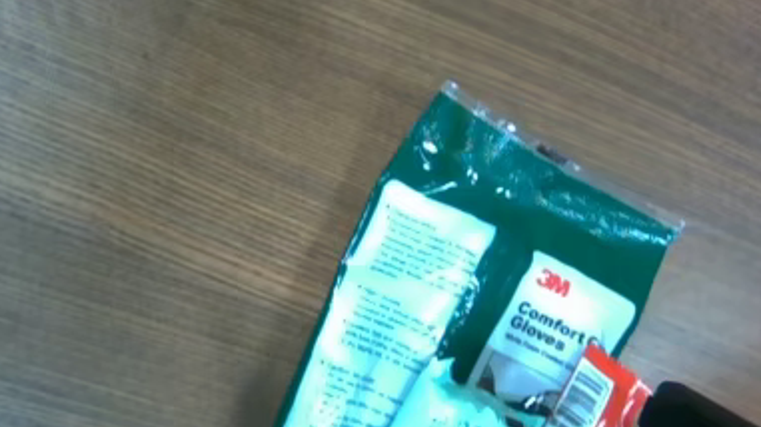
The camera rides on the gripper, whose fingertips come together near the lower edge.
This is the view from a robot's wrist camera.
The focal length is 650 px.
How far does the green package @ 498,266 sit to either side of the jaws?
[a] left 8.2 cm
[b] right 8.2 cm
b

Is the gripper going to be short of the green package @ 498,266 even after moving 20 cm in the direction it points?
[a] No
[b] Yes
a

